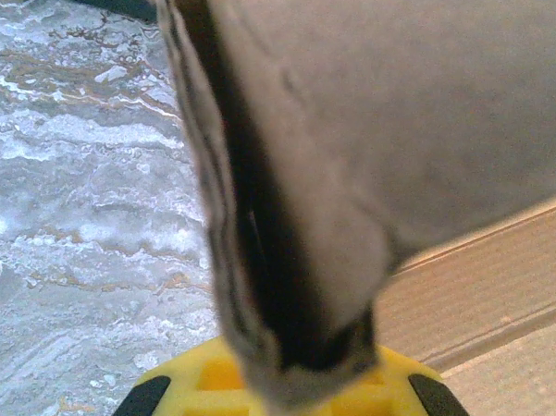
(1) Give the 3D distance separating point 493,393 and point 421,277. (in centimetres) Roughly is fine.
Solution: The distance of point 493,393 from point 421,277 is about 5 centimetres.
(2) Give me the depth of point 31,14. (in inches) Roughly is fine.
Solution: Point 31,14 sits 8 inches from the camera.
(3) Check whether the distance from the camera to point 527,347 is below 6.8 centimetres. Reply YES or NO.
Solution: NO
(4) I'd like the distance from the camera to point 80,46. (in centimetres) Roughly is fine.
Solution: Along the camera's viewing axis, point 80,46 is 19 centimetres out.
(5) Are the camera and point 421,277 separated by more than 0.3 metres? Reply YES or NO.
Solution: NO
